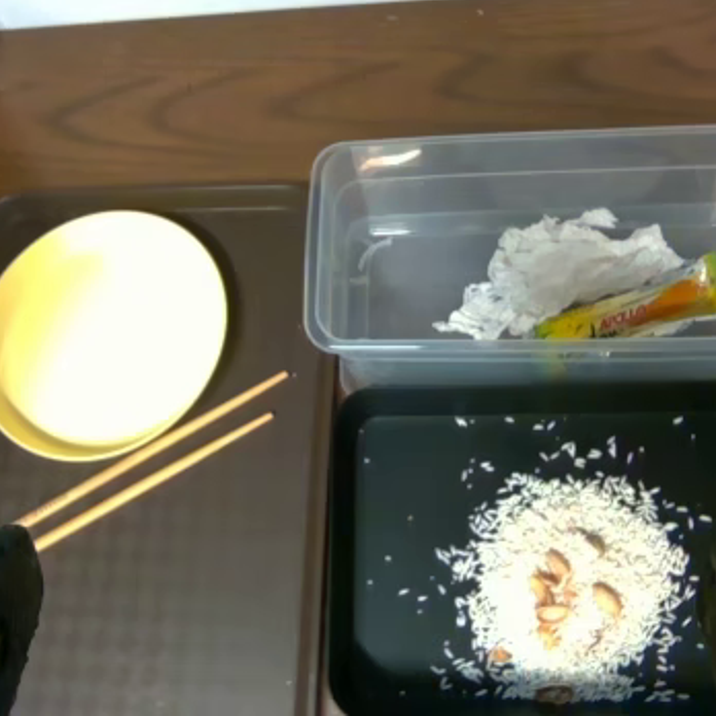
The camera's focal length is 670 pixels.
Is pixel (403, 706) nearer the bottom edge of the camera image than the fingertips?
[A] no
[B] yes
[B]
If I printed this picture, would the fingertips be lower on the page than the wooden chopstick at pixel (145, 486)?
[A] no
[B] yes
[B]
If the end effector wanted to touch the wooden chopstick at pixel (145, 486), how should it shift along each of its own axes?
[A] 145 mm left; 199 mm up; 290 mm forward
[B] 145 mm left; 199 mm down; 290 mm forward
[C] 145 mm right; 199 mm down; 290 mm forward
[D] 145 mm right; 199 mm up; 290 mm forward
[B]
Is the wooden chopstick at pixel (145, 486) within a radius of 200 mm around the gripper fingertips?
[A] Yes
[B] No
[B]
